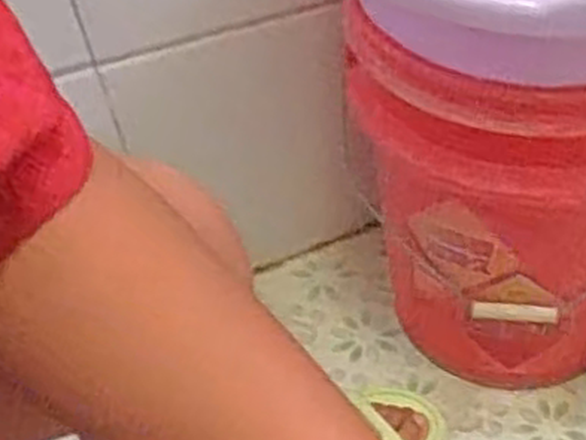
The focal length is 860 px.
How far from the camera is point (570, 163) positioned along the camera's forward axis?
615 mm

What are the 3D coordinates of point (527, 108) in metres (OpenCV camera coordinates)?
(0.161, -0.078, 0.583)

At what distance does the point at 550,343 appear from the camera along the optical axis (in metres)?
0.77

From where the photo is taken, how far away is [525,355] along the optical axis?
793 millimetres

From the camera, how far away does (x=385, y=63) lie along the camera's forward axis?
25.92 inches

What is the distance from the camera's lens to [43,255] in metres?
0.30

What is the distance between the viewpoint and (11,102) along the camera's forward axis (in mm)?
295

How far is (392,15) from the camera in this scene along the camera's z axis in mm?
585

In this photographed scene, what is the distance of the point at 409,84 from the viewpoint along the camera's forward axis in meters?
0.64

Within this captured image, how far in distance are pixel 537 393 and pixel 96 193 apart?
62.6 centimetres

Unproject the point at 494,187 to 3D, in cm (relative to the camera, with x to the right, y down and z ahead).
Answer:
(15.6, -2.6, 65.5)

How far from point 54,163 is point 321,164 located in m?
0.62

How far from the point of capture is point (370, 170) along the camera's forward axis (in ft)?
2.51

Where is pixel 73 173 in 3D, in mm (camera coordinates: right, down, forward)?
(-67, -13, 306)

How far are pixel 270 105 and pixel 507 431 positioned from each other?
15.52 inches
